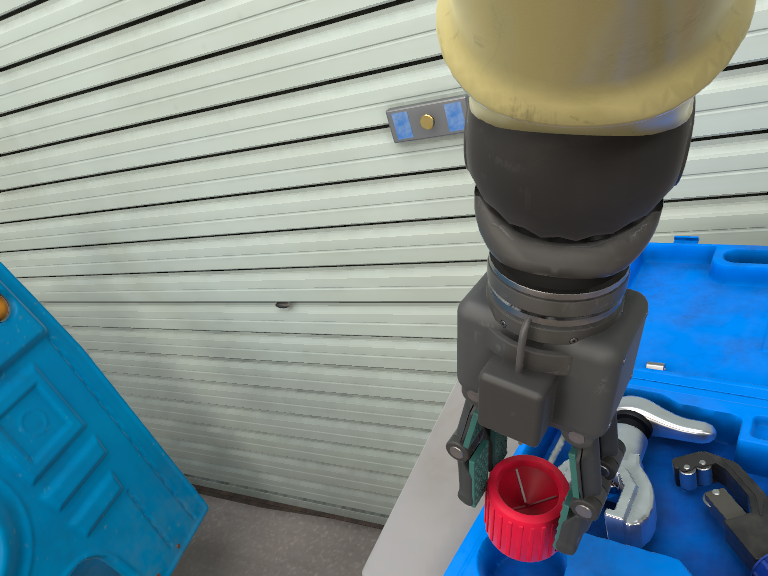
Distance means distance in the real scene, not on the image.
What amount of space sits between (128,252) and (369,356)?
62.2cm

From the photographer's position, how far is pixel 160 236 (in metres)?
1.296

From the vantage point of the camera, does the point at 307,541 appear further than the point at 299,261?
Yes

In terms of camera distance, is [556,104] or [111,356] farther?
[111,356]

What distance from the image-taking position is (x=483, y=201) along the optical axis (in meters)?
0.257

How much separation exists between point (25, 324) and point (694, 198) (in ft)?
3.973

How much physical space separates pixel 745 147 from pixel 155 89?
94.0 cm

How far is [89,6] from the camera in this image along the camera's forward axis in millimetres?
1034

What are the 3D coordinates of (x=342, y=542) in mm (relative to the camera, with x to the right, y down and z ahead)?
(-108, 660, 1547)

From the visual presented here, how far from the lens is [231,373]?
1.471 metres

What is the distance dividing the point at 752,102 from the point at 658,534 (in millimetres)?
528

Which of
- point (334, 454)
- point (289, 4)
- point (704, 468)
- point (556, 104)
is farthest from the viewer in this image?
point (334, 454)

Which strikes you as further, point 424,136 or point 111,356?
point 111,356

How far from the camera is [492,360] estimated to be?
282 mm

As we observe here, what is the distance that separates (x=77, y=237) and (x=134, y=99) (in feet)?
1.570

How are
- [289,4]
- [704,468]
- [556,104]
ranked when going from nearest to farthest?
[556,104]
[704,468]
[289,4]

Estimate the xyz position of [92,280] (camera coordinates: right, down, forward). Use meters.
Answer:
(-0.741, -0.019, 1.515)

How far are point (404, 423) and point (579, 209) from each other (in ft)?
3.697

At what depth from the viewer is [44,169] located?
4.397 feet

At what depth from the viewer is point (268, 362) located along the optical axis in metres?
1.396

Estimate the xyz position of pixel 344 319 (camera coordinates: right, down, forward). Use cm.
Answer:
(-7.9, 6.3, 119.4)

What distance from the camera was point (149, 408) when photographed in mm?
1755

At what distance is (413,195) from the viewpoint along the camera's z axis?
96.7 centimetres
